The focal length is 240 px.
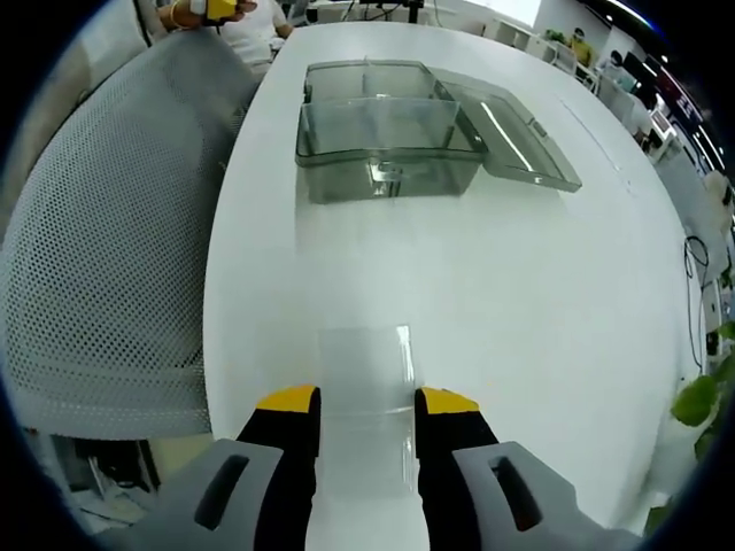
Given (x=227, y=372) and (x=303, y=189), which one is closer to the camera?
(x=227, y=372)

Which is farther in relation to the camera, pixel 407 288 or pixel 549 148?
pixel 549 148

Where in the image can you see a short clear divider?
[365, 367]

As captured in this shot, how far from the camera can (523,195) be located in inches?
6.70

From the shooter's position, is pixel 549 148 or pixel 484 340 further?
pixel 549 148

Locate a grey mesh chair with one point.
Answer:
(105, 264)

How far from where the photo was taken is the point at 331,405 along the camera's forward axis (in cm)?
11.8

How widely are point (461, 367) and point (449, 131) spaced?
0.17 metres

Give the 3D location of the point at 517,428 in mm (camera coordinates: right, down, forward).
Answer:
(94, 94, 111)

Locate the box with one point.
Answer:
(385,142)

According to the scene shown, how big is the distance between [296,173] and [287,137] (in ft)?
0.18

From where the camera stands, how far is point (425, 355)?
0.13 metres

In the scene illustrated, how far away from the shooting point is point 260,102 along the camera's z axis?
21.6cm

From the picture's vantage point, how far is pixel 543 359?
12.5 cm

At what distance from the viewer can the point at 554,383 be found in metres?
0.12

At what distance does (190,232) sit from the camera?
7.34 inches

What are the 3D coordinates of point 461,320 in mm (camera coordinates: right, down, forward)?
(55, 24, 135)

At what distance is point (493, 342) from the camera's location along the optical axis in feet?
0.43

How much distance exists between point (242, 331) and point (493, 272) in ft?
0.53

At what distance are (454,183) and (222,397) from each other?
20.3 centimetres
